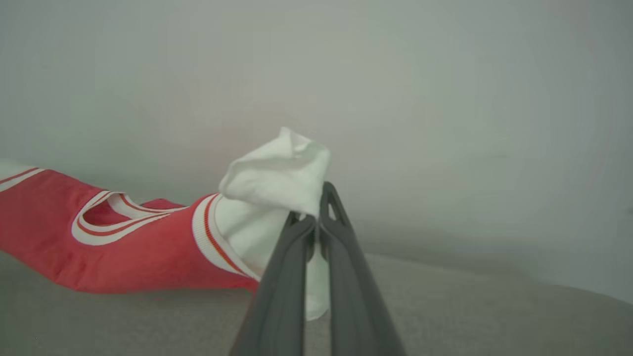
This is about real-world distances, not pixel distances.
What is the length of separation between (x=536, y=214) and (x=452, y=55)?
0.895 feet

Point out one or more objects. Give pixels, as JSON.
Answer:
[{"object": "garment", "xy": [99, 247]}]

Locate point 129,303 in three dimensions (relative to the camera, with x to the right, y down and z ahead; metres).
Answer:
(-0.177, 0.122, 0.223)

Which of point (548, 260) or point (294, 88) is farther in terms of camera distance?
point (548, 260)

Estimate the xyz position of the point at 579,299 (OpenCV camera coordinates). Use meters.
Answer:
(0.278, 0.131, 0.236)

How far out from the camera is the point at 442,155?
309 millimetres

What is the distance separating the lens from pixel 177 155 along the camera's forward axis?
396mm

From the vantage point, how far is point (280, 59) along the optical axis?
0.886 feet

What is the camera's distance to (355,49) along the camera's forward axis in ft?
0.823

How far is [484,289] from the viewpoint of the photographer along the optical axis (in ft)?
0.799

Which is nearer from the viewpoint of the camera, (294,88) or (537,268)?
(294,88)

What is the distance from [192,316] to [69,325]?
0.366ft

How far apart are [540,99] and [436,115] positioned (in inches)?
4.03

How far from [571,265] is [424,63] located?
0.438 m

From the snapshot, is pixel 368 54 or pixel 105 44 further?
pixel 105 44

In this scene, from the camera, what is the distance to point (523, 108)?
0.834 ft

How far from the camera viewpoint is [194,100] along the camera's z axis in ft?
1.060

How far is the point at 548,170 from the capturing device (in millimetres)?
292
